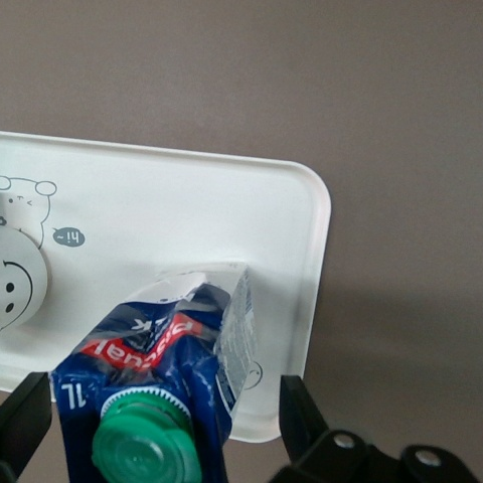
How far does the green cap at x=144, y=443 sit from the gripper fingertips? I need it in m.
0.054 m

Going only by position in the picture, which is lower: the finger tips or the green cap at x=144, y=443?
the green cap at x=144, y=443

